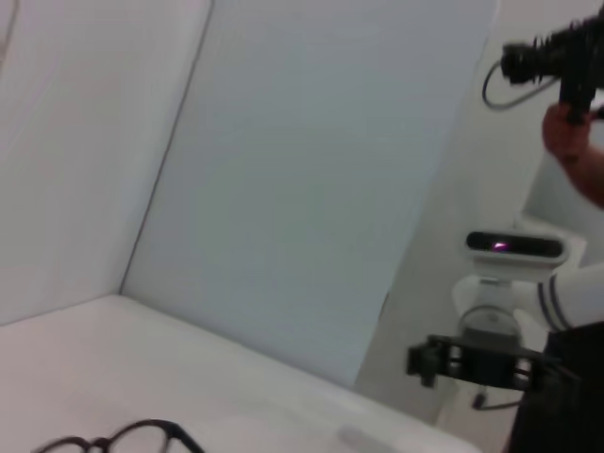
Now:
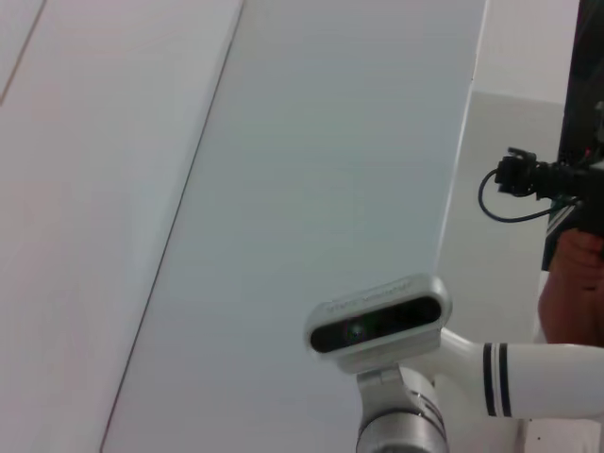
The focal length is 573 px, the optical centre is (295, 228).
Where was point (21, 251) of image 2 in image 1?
[76, 40]
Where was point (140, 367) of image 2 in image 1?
[178, 153]
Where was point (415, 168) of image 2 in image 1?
out of view
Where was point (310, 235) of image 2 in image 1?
[347, 39]
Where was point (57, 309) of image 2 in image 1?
[107, 96]
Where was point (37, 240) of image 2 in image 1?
[89, 29]
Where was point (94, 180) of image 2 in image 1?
out of view
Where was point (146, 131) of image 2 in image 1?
out of view
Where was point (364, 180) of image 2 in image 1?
out of view
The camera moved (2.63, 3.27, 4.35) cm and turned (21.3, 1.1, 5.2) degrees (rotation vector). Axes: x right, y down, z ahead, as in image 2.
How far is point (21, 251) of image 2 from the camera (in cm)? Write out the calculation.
In image 1: (76, 40)
Lens distortion: small
Corrected for the turn = (76, 40) rotated by (-21.3, -1.1, -5.2) degrees = (67, 279)
Disparity in x = 67 - 21 = 46 px
Pixels from centre = 67 - 295 = -228 px
Depth = (focal length × move right - pixels from centre × move ahead) / disparity = (573 × 2.63 - (-228) × 4.35) / 46 = (1506.99 - (-991.8)) / 46 = 2498.79 / 46 = 54.3 cm
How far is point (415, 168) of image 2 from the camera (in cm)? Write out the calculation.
In image 1: out of view, so can't triangulate
Depth by eye ≈ 81.7 cm
